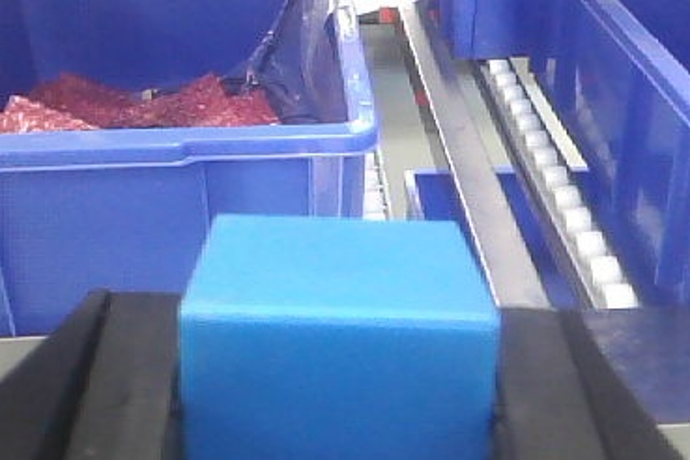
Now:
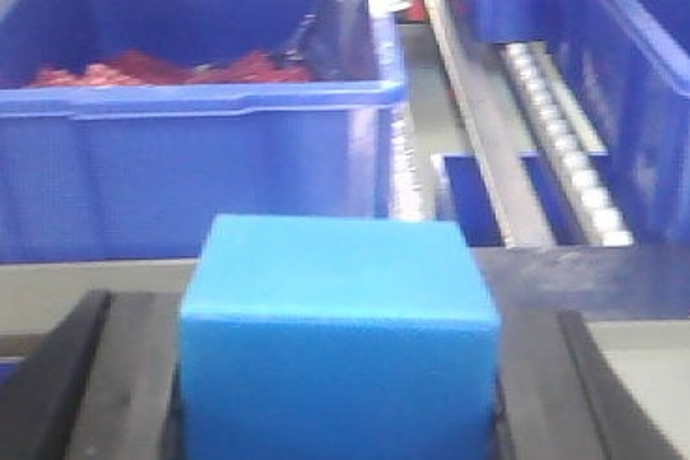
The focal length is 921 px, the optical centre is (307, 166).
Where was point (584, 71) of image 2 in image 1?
[574, 93]
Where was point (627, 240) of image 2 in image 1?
[631, 298]
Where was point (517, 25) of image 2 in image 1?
[498, 40]
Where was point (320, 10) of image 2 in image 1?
[282, 26]
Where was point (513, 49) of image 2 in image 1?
[494, 66]
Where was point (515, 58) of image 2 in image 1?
[496, 76]
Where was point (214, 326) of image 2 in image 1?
moved
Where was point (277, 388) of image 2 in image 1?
moved
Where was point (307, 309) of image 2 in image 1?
moved
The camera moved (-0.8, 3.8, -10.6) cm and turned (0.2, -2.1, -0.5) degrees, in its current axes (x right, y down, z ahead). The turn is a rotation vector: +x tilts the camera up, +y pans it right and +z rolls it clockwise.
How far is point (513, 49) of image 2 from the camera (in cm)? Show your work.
Match in image 1: (494, 66)
Lens distortion: small
With the camera's turn undone = (494, 66) rotated by (-0.2, 2.1, 0.5) degrees = (530, 70)
Disparity in y = 70 - 49 = 21 px
Pixels from centre = 70 - 166 = -96 px
Depth = (focal length × move down - pixels from centre × move ahead) / disparity = (921 × 3.8 - (-96) × (-10.6)) / 21 = (3499.8 - 1017.6) / 21 = 2482.2 / 21 = 118.2 cm
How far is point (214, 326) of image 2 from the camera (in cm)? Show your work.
Match in image 1: it moved, so can't triangulate
Depth by eye ≈ 9.6 cm
